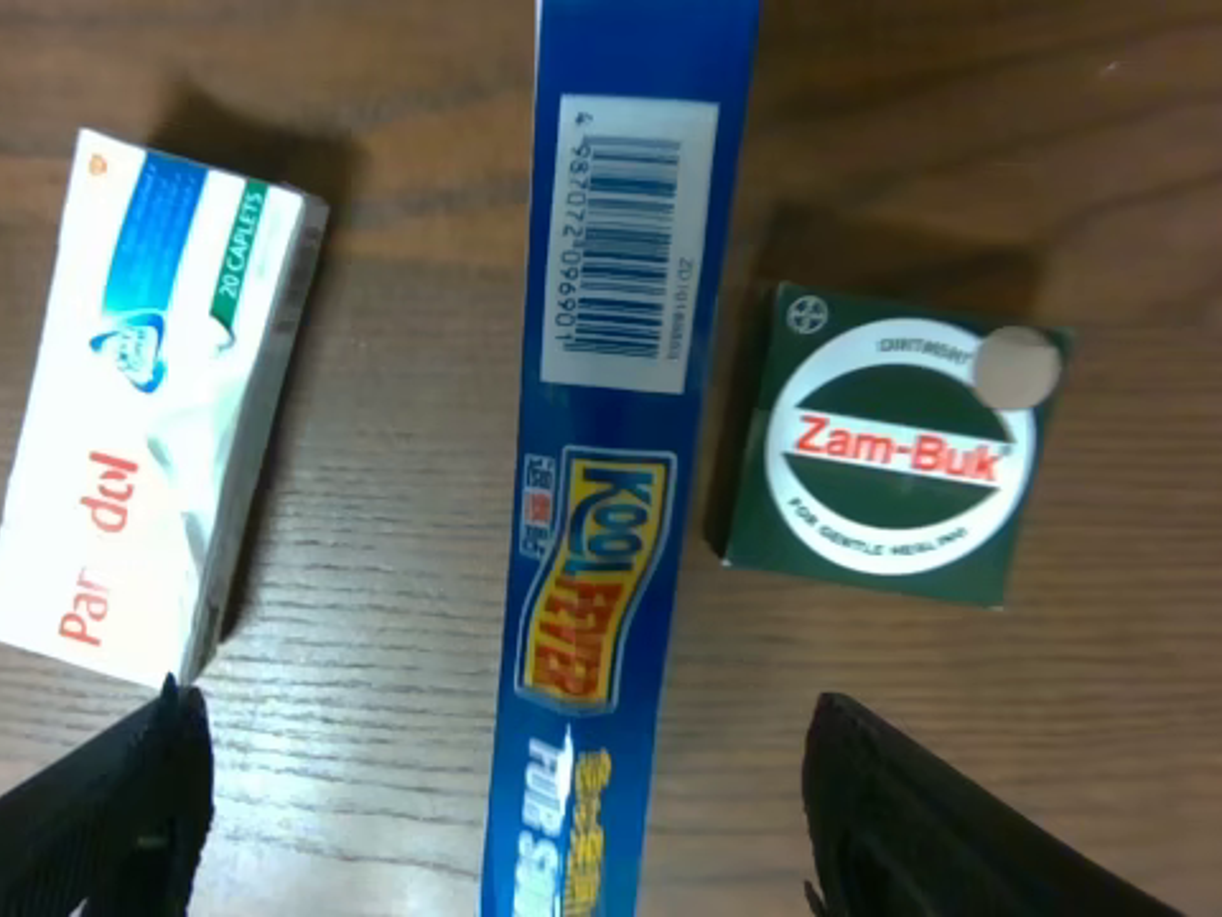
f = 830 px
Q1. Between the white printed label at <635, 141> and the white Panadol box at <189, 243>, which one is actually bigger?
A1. the white Panadol box

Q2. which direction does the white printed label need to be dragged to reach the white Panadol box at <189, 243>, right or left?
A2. left

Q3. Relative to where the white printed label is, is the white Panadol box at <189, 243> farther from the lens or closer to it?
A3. farther

